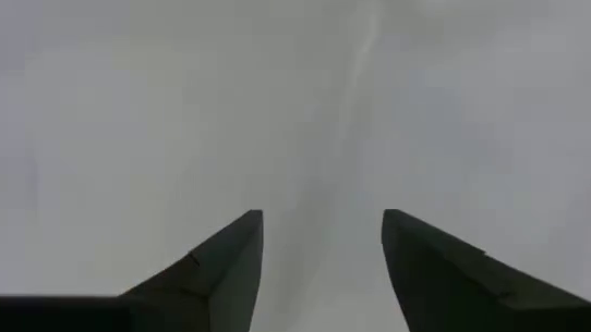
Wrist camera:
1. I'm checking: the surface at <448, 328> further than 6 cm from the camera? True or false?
True.
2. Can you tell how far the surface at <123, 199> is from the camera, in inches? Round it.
Roughly 6 in.
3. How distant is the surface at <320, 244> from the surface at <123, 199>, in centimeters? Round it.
Roughly 8 cm.
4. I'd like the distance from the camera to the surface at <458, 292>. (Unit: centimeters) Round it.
Roughly 7 cm.
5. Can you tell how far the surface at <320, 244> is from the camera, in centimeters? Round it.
Roughly 15 cm.
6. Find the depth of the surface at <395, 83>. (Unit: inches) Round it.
Roughly 5 in.
